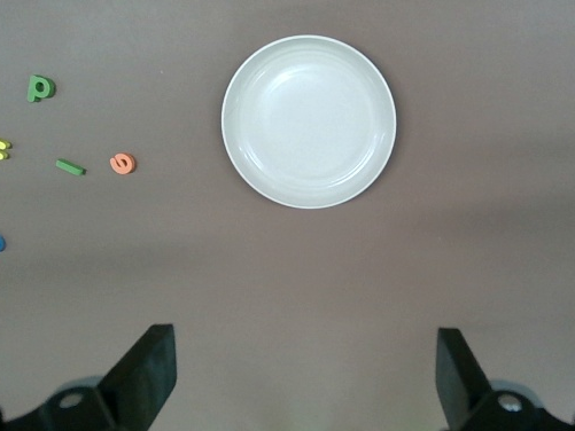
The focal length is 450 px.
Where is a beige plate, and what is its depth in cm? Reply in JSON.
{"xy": [309, 123], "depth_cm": 52.1}
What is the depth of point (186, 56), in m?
0.509
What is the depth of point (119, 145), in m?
0.537
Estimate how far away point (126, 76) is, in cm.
51.6
